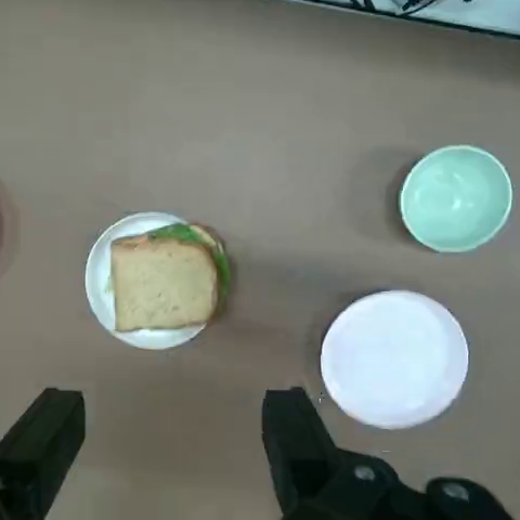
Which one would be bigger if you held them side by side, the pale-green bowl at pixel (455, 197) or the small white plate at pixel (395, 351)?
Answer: The small white plate
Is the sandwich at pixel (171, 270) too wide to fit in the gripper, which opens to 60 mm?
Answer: Yes
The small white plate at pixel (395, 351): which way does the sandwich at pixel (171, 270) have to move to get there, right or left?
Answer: Right
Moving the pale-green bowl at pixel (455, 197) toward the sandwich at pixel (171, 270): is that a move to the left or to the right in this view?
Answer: Left
